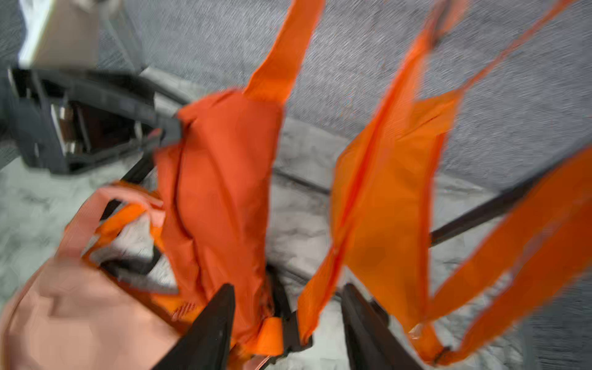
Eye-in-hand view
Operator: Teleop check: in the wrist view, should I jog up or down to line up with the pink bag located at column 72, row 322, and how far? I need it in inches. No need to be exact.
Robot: down: 7
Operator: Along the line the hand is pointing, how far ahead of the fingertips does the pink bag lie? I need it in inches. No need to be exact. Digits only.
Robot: 4
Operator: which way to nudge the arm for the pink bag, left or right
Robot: left
